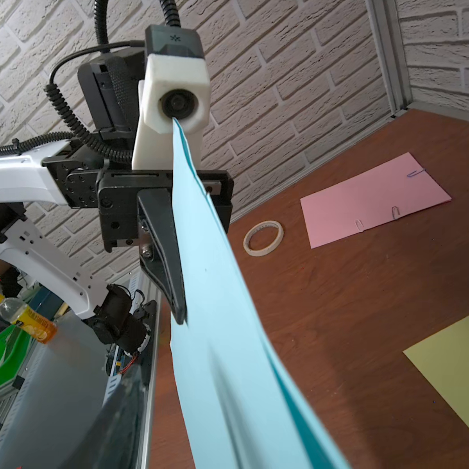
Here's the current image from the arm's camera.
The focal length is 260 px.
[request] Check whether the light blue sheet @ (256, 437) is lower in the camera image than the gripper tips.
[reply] yes
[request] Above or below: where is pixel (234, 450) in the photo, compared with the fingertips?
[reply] below
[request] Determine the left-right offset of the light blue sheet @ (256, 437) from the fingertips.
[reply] 1.4 centimeters to the right
